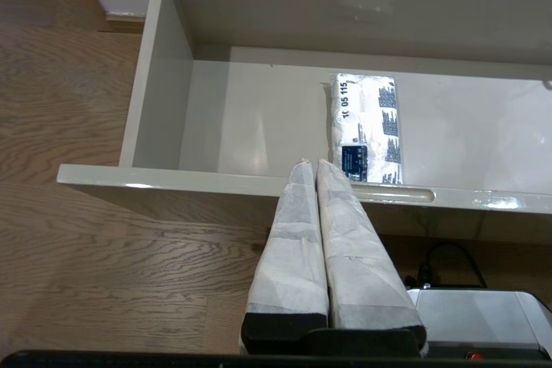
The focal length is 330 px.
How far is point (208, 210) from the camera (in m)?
0.40
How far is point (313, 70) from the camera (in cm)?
56.3
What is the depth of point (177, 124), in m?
0.50
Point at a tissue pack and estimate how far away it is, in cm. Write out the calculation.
Position in the image: (366, 127)
Opposite edges: (331, 130), (399, 127)
Size in pixels = sqrt((399 - 331)^2 + (130 - 127)^2) = 68 px
Physical size ≈ 10.1 cm
Depth = focal length * physical size / size in pixels = 330 * 10.1 / 68 = 49.0 cm
